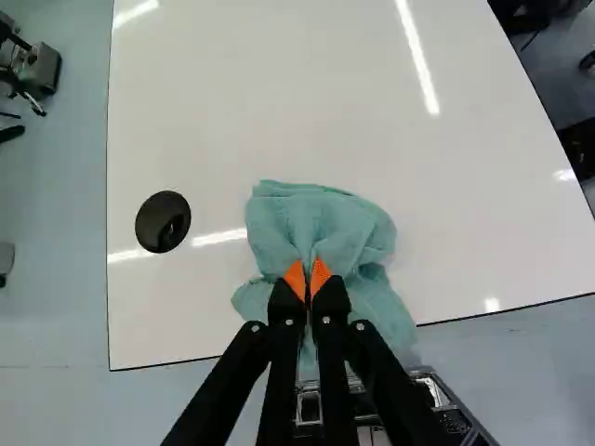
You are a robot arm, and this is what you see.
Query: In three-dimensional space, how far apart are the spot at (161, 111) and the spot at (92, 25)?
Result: About 2389 millimeters
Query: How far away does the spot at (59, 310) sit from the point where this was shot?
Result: About 1232 millimeters
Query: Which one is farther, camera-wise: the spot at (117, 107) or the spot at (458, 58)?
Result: The spot at (117, 107)
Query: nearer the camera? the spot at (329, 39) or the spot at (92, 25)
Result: The spot at (329, 39)
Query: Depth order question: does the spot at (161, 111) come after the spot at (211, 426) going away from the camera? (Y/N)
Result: Y
